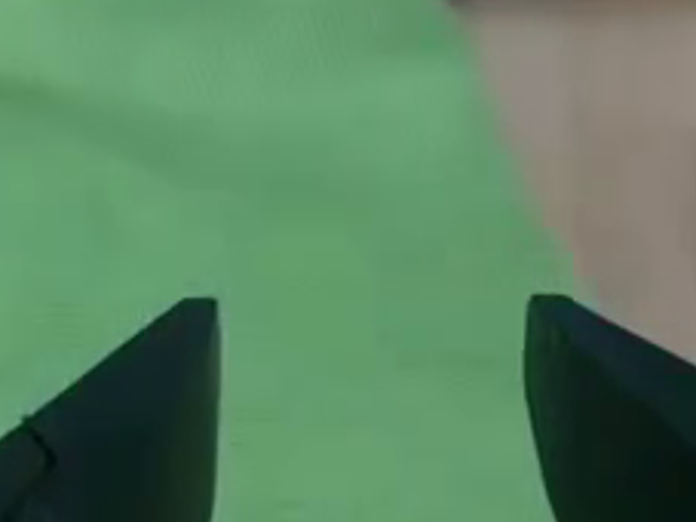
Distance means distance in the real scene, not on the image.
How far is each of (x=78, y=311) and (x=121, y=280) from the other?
1.1cm

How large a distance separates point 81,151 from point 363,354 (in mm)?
82

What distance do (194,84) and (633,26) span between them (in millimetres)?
107

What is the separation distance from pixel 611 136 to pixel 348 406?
0.286 feet

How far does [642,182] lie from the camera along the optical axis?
8.48 inches

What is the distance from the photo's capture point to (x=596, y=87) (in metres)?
0.231

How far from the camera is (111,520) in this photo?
2.54 inches

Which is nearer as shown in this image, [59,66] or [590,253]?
[590,253]

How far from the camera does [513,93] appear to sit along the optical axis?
9.06 inches

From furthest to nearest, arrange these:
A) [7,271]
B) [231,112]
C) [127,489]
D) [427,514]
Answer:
[231,112] > [7,271] > [427,514] > [127,489]

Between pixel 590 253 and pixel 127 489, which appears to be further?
pixel 590 253

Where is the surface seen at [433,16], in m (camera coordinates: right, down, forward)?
(0.021, -0.059, 0.239)

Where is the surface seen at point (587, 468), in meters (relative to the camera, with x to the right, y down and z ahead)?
(0.021, 0.019, 0.093)

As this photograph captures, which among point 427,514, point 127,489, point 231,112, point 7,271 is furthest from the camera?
point 231,112

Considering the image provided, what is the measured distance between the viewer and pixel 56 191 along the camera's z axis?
0.711 ft

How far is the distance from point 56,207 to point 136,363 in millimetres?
137

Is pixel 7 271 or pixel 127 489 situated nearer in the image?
pixel 127 489

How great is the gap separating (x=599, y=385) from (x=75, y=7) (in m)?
0.191

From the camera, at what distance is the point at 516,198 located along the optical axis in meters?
0.214

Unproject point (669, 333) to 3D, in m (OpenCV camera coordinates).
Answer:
(0.061, 0.013, 0.196)

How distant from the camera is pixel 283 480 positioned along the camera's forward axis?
18.1 centimetres

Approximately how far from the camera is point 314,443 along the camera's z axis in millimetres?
184

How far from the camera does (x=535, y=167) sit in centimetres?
21.9
